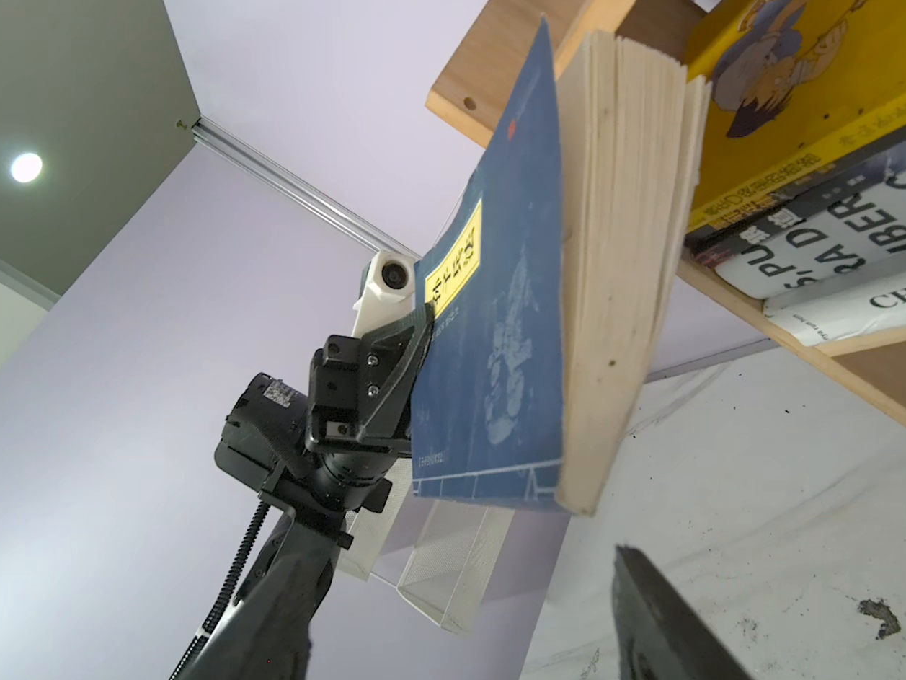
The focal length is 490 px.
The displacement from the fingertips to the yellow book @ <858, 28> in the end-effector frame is 15.9 cm right, 9.1 cm up and 14.9 cm forward.
